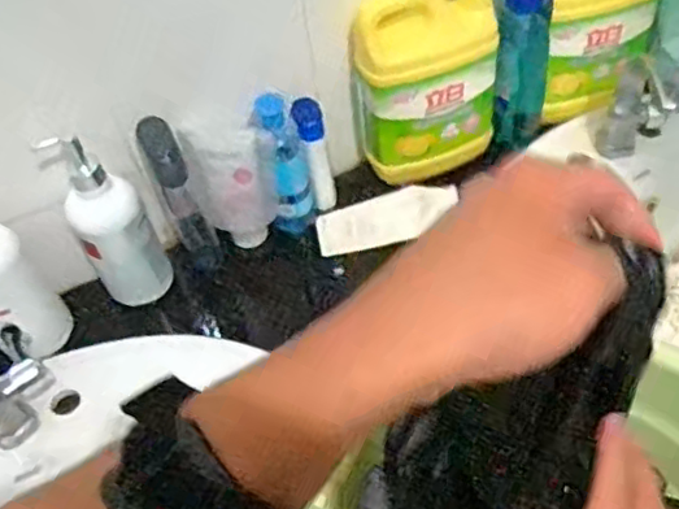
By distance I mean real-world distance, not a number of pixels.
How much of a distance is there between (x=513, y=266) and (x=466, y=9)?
0.594m

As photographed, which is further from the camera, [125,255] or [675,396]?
[125,255]

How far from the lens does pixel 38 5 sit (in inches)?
26.29

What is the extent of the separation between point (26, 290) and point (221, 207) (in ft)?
0.651

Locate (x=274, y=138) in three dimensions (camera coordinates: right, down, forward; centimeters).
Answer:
(-6.1, -11.2, 77.6)

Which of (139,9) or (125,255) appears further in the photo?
(125,255)

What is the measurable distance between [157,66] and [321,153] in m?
0.181

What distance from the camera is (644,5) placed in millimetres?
831

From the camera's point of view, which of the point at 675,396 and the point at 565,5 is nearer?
the point at 675,396

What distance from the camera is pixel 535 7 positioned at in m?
0.786

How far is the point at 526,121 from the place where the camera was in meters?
0.862

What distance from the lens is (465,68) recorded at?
0.793 metres

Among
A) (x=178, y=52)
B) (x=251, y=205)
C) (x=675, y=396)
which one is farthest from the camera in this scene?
(x=251, y=205)

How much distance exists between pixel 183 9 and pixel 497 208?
52.9 centimetres

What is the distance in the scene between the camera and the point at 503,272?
0.236m

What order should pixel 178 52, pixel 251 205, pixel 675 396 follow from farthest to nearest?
pixel 251 205
pixel 178 52
pixel 675 396

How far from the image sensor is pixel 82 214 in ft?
2.390

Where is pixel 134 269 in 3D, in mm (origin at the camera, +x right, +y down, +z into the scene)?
(-202, 17, 786)

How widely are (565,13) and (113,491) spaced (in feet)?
2.397

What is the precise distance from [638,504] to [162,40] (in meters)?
0.571

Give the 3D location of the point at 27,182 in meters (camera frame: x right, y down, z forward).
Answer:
(-0.297, -0.066, 0.779)

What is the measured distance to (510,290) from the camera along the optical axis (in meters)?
0.233

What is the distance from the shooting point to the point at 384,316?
244 mm
